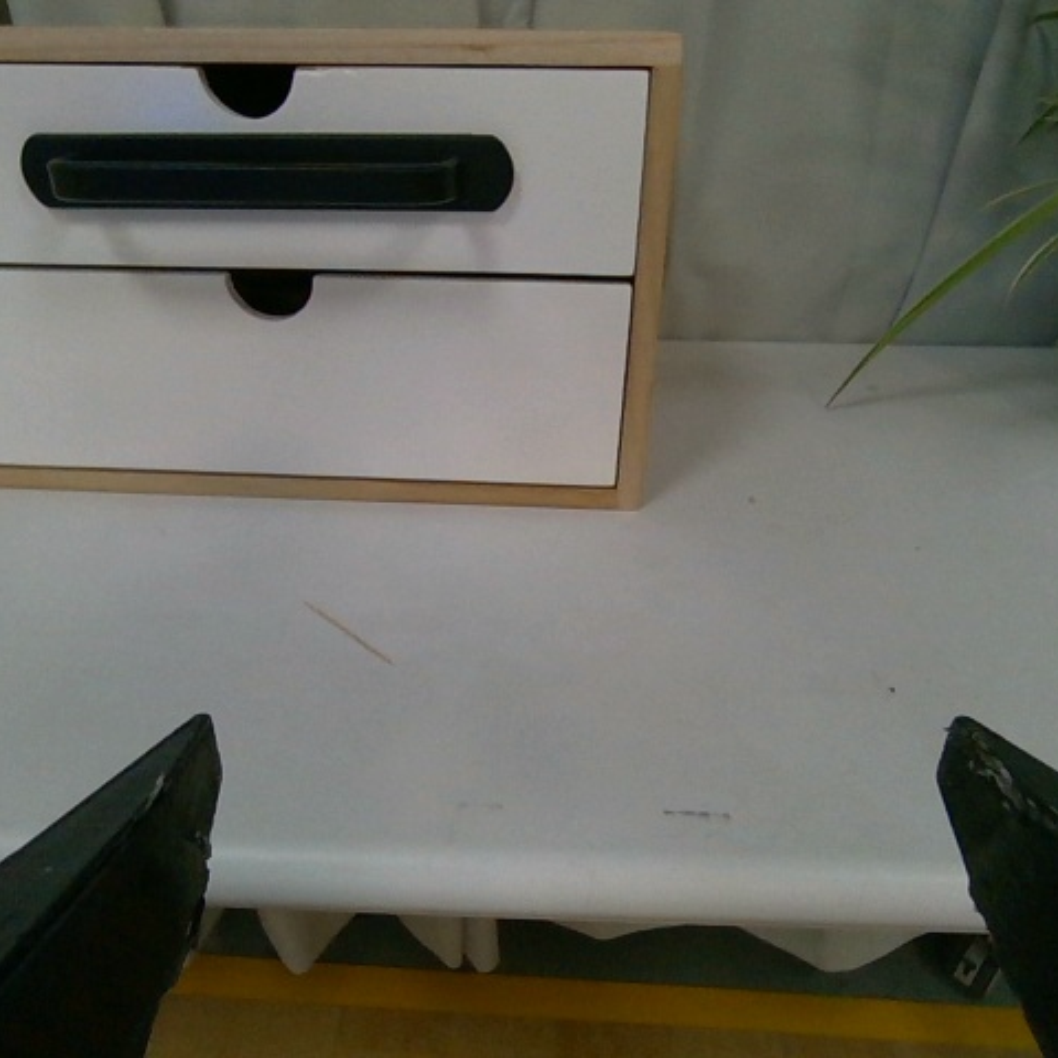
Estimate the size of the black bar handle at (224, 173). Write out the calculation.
True size ≈ 20.3 cm
Edges: (23, 173), (512, 173)
Apparent size = 512 - 23 = 489 px
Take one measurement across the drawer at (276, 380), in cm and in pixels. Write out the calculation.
True size ≈ 9.6 cm
Edges: (274, 473), (279, 277)
Apparent size = √((279 - 274)² + (473 - 277)²) = 196 px
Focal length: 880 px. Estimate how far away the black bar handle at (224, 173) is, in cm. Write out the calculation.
Distance from the camera = focal length · true size / apparent size = 880 · 20.3 / 489 = 36.5 cm
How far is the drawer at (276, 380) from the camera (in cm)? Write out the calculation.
Distance from the camera = focal length · true size / apparent size = 880 · 9.6 / 196 = 43.1 cm
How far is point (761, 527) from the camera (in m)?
0.428
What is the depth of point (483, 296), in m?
0.382
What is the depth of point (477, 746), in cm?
30.4
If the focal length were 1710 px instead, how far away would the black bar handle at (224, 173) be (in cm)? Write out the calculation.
Distance from the camera = focal length · true size / apparent size = 1710 · 20.3 / 489 = 71.0 cm
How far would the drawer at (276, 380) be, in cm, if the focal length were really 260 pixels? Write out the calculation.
Distance from the camera = focal length · true size / apparent size = 260 · 9.6 / 196 = 12.7 cm
